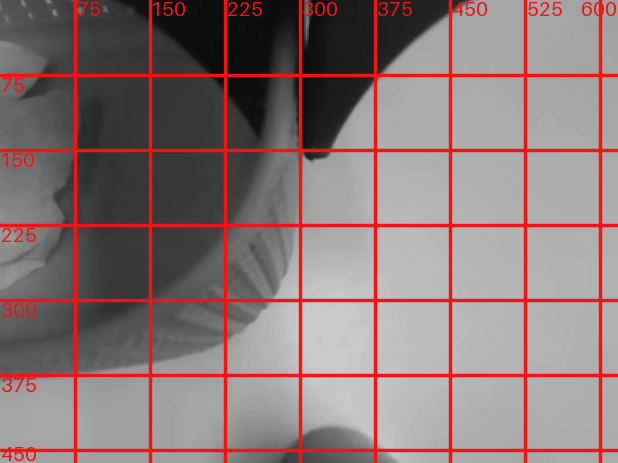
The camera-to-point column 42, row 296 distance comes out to 6.9 inches.
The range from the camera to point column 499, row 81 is 9.7 inches.
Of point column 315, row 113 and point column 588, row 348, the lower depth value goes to point column 315, row 113.
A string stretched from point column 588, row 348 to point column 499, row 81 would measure 5.4 inches.
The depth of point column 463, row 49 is 9.8 inches.
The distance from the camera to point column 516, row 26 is 10.1 inches.
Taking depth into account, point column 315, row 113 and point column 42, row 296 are 5.3 inches apart.
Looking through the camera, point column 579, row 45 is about 10.0 inches away.
